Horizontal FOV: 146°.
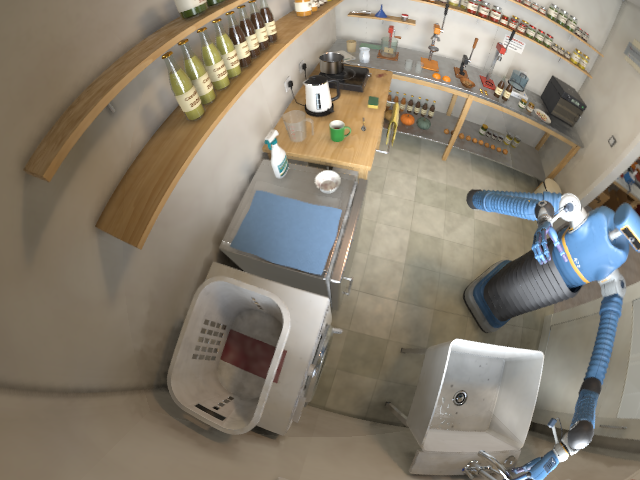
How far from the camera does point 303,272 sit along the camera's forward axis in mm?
1028

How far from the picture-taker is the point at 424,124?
212.1 cm

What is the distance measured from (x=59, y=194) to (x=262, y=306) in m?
0.74

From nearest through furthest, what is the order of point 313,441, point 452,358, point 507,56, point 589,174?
point 313,441 < point 452,358 < point 589,174 < point 507,56

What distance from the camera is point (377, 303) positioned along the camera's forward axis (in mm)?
1777

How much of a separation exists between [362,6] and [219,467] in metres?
3.05

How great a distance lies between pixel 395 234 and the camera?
1.99 m

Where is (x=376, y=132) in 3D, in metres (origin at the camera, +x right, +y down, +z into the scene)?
(0.317, -0.604, 1.300)

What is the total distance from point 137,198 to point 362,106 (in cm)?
136.9

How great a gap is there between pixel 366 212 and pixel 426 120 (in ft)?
3.77

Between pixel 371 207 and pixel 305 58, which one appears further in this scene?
pixel 371 207

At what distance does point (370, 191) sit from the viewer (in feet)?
7.15

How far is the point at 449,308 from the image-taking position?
67.30 inches

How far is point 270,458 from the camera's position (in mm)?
629

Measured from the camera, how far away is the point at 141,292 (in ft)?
2.33

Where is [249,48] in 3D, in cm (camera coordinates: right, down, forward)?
(-25.5, -69.4, 70.1)

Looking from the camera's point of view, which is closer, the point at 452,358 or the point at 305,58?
the point at 452,358

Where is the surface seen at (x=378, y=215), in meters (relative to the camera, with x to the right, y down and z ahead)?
(0.493, -0.207, 2.075)

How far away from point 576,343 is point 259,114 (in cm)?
261.4

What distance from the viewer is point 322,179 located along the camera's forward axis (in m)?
1.20

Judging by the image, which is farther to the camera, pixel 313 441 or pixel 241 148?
pixel 241 148

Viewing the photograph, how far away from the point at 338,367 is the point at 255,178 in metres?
1.35

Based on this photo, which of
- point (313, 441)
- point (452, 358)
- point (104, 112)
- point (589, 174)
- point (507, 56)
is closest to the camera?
point (104, 112)
